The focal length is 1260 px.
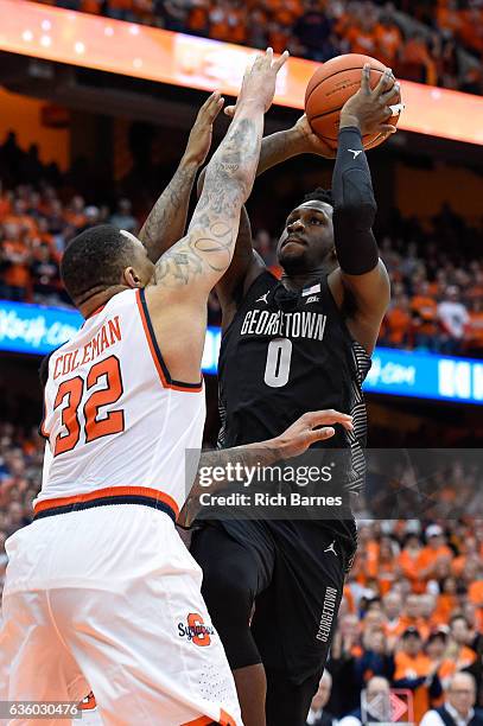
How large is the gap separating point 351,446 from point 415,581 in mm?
8459

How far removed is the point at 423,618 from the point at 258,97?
8.10 meters

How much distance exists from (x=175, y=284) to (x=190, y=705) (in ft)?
4.16

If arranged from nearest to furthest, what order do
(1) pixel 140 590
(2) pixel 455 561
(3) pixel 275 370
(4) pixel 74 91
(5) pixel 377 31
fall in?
(1) pixel 140 590, (3) pixel 275 370, (2) pixel 455 561, (4) pixel 74 91, (5) pixel 377 31

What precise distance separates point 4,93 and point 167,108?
4.89 m

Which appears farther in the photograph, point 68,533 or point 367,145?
point 367,145

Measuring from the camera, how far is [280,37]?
1922 centimetres

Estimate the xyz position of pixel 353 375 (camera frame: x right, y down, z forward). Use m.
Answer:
(0.44, 0.05, 5.00)

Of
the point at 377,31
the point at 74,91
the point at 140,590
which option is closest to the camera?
the point at 140,590

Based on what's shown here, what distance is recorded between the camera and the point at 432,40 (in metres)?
21.3

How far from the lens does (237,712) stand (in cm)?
368

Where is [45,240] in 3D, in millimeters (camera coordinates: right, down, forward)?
(-2432, -1526, 15703)

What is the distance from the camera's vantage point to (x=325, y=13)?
20266 mm

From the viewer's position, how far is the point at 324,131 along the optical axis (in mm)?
5262

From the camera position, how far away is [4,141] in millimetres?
19859

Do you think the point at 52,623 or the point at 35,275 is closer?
the point at 52,623

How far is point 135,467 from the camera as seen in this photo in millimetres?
3807

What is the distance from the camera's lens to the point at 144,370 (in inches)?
152

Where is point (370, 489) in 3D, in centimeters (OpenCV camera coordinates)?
(101, 99, 988)

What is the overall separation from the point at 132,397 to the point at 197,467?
50 centimetres

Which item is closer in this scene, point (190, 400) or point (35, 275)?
point (190, 400)

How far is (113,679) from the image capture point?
3580mm

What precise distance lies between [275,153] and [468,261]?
1728 centimetres
